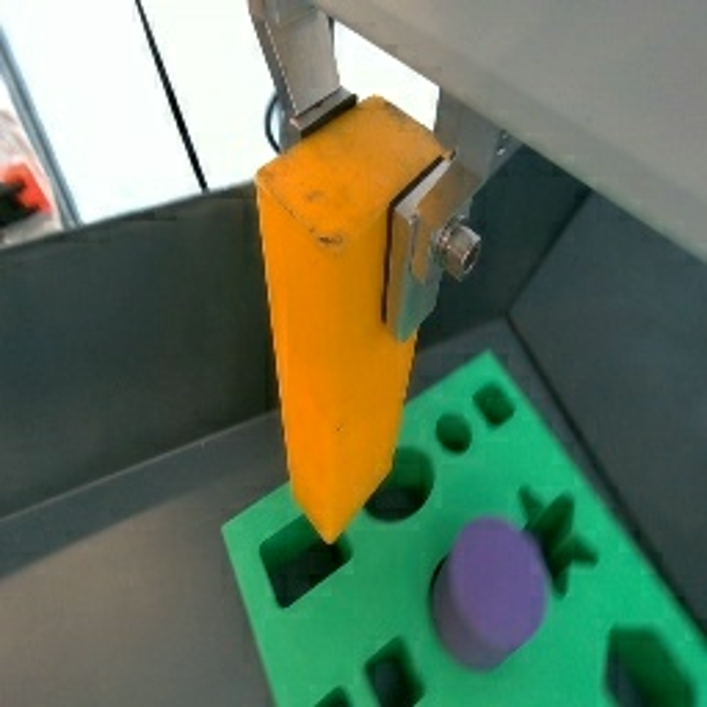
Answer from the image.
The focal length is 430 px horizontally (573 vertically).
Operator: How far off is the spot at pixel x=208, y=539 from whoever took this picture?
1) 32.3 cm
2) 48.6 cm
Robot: 1)
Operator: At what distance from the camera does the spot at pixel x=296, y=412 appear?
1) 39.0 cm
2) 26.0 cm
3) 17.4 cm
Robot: 3)
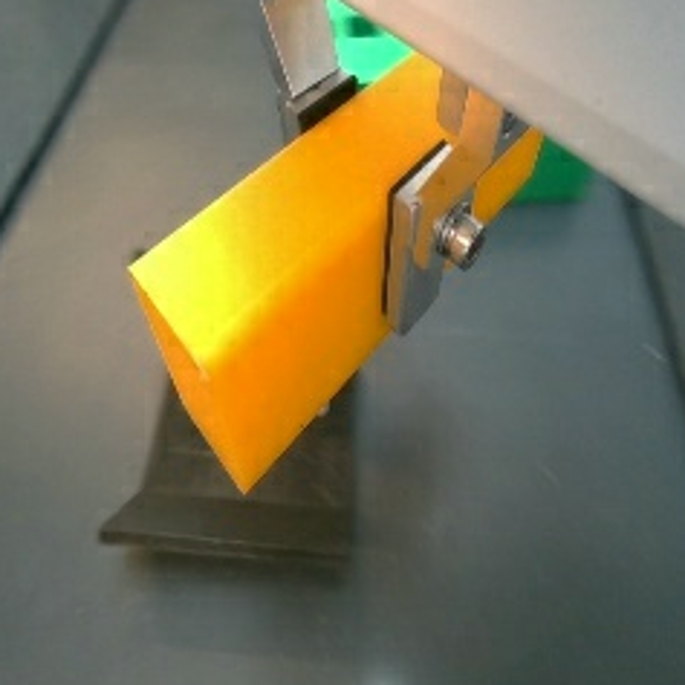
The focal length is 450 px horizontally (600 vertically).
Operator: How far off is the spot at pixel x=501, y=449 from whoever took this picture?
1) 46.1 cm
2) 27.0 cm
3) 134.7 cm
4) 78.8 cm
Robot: 2)
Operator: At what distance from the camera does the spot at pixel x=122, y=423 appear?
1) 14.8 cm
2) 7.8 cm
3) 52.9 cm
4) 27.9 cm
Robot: 4)
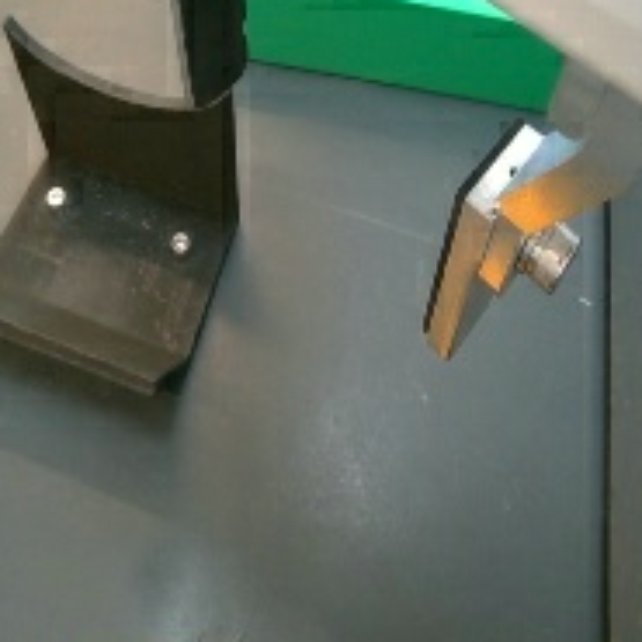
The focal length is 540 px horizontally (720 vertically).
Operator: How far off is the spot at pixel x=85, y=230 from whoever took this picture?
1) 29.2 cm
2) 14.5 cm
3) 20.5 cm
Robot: 1)
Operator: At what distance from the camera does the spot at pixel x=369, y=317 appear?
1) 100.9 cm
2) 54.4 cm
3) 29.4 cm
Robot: 3)
